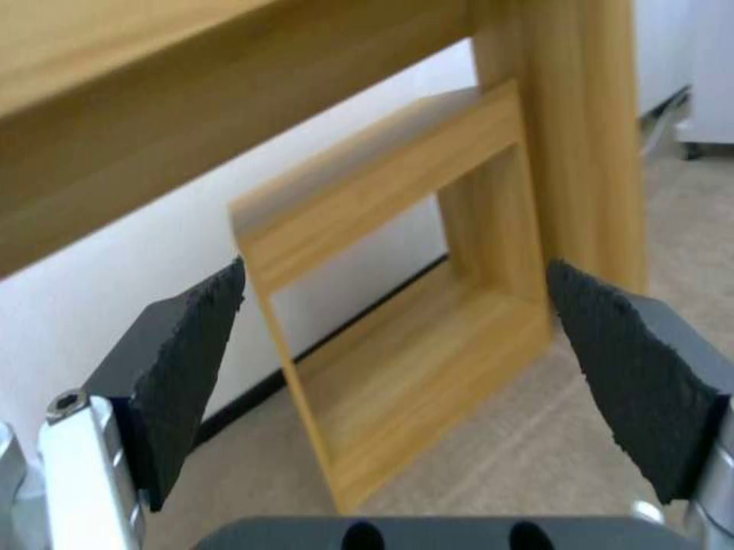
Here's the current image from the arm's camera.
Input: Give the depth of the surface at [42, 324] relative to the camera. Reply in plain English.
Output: The distance from the camera to the surface at [42, 324] is 0.92 m.
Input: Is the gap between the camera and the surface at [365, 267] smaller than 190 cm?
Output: Yes.
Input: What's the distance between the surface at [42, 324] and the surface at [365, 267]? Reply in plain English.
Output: The real-world distance between the surface at [42, 324] and the surface at [365, 267] is approximately 0.85 m.
